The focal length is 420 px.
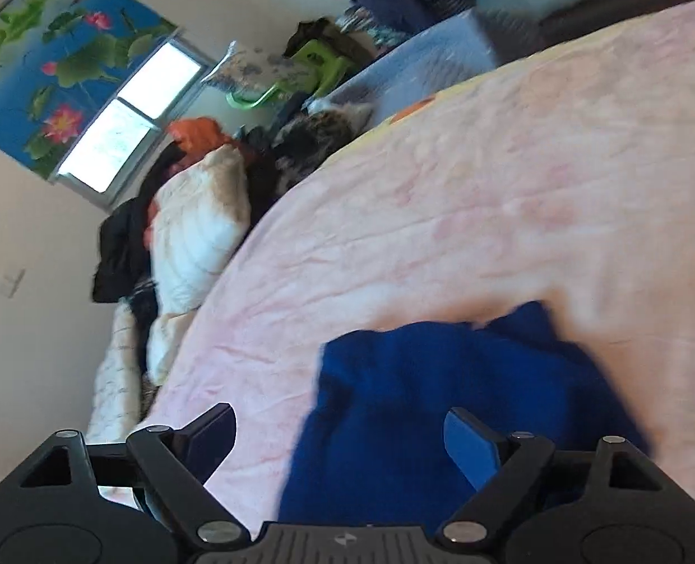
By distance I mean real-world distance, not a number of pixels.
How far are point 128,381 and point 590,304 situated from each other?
3.298 ft

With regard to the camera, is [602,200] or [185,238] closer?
[602,200]

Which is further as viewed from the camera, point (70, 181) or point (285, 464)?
point (70, 181)

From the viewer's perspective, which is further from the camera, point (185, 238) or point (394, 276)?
point (185, 238)

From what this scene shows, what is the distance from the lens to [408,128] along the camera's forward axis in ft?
1.593

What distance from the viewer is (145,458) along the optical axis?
0.073 meters

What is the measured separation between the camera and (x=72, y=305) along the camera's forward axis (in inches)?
70.11

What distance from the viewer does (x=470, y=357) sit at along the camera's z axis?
23.5cm

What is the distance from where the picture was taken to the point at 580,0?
3.332 feet

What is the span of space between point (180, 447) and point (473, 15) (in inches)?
27.71

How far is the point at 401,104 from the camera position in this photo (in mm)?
688

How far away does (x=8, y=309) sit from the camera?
62.09 inches

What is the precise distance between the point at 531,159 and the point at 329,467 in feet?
0.888

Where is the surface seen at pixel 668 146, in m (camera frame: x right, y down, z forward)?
(0.204, -0.091, 0.198)

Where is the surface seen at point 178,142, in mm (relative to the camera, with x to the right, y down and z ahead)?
(-425, -359, 957)

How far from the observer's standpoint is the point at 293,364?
0.401m

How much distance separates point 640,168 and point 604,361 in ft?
0.429
